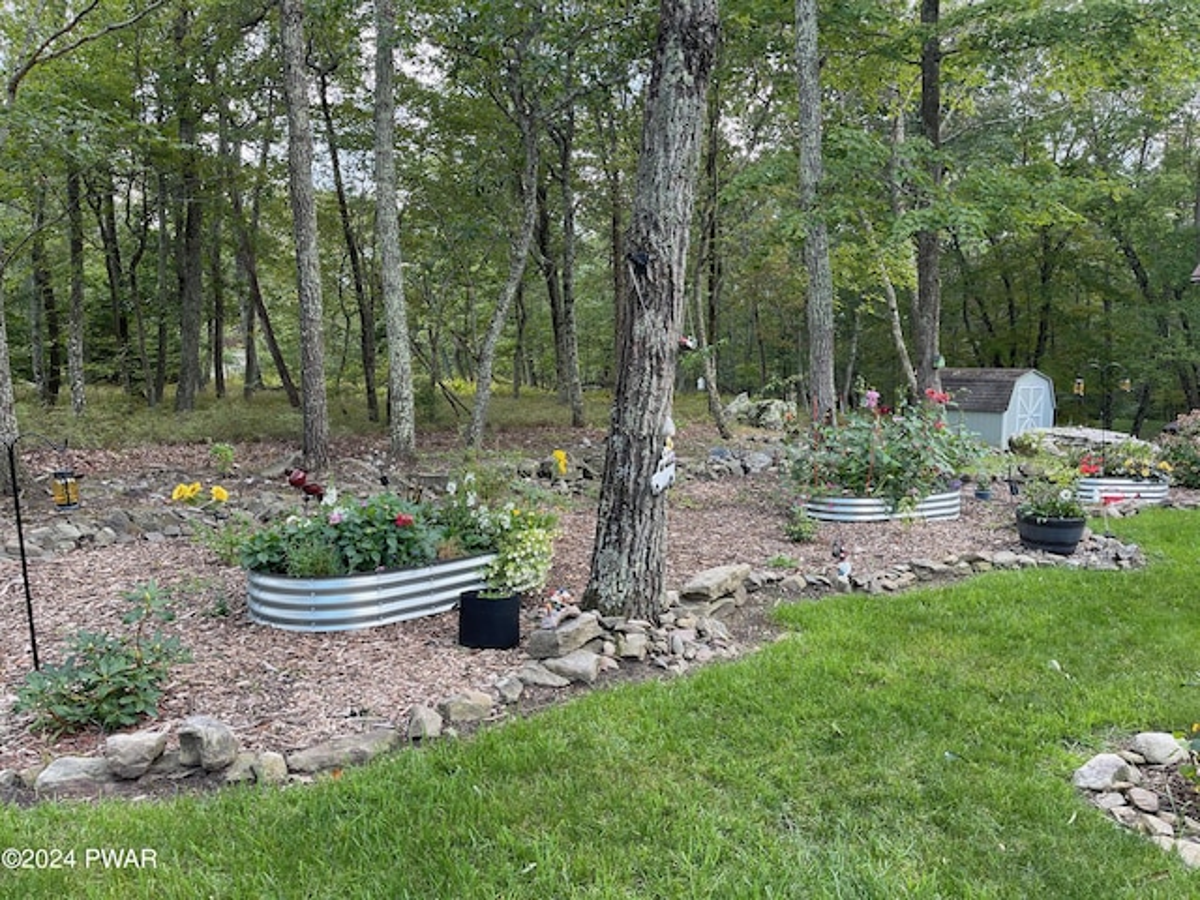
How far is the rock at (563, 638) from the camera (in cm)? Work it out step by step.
Endpoints: (525, 651), (600, 624)
Actual size: about 34.6 cm
Size in pixels = sqrt((600 - 525)^2 + (651 - 624)^2) = 80 px
Focal length: about 750 px
Distance = focal length * actual size / size in pixels = 750 * 34.6 / 80 = 324.4 cm
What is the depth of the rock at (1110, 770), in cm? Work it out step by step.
Endpoints: (1072, 781), (1137, 769)
Actual size: about 20.4 cm
Size in pixels = sqrt((1137 - 1072)^2 + (781 - 769)^2) = 66 px
Distance = focal length * actual size / size in pixels = 750 * 20.4 / 66 = 231.8 cm
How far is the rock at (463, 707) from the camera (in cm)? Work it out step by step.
Endpoints: (441, 714), (493, 699)
Actual size: about 20.0 cm
Size in pixels = sqrt((493 - 441)^2 + (714 - 699)^2) = 54 px
Distance = focal length * actual size / size in pixels = 750 * 20.0 / 54 = 277.8 cm
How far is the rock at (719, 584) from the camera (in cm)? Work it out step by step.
Endpoints: (679, 592), (750, 573)
Actual size: about 40.0 cm
Size in pixels = sqrt((750 - 679)^2 + (592 - 573)^2) = 73 px
Distance = focal length * actual size / size in pixels = 750 * 40.0 / 73 = 411.0 cm
